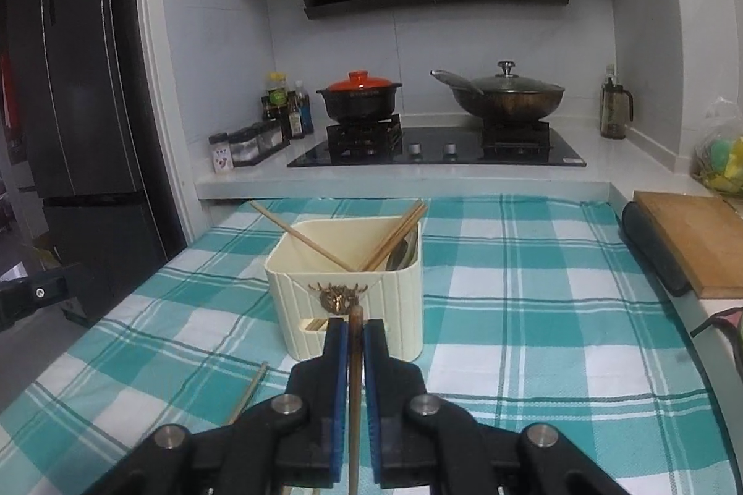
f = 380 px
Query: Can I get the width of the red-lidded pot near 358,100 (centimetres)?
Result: Maybe 19.8 cm.
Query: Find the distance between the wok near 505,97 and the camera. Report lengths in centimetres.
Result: 80.9 cm from the camera.
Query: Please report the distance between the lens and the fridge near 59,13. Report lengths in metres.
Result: About 0.808 m from the camera.
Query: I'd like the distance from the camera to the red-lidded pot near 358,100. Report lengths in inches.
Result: It's 38.7 in away.
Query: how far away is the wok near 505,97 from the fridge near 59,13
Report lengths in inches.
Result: It's about 54.2 in.
